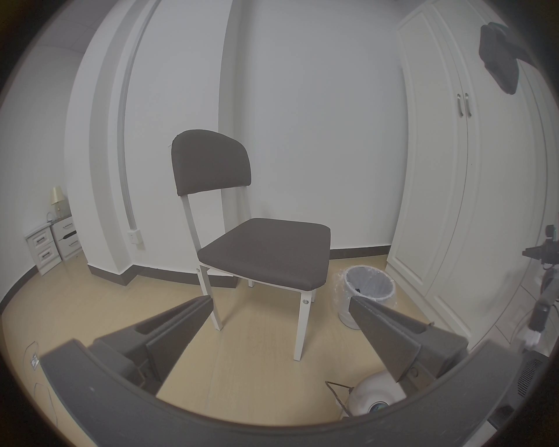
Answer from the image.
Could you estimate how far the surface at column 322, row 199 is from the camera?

98.1 cm

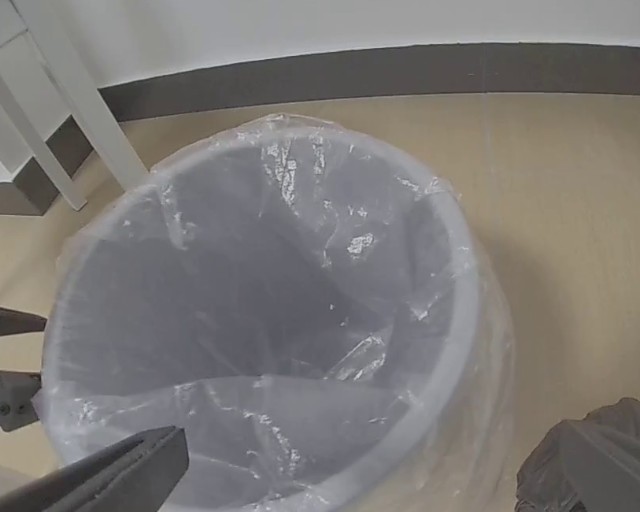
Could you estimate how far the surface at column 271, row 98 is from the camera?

74.1 cm

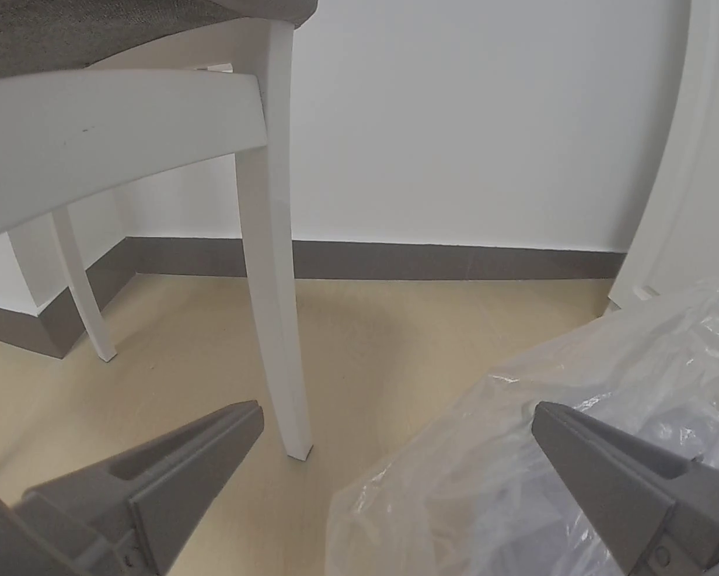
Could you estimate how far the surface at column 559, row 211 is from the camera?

62.2 cm

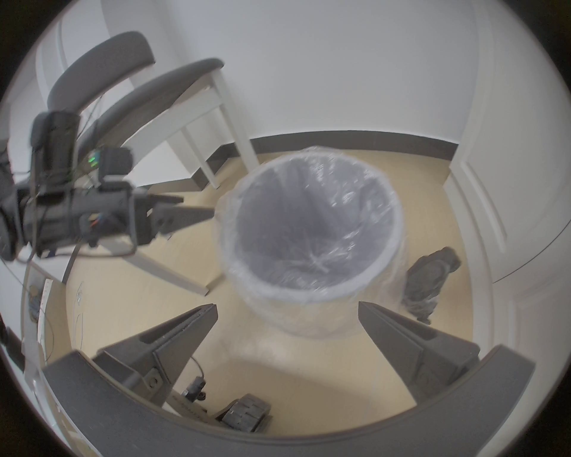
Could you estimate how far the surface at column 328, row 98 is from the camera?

47.5 cm

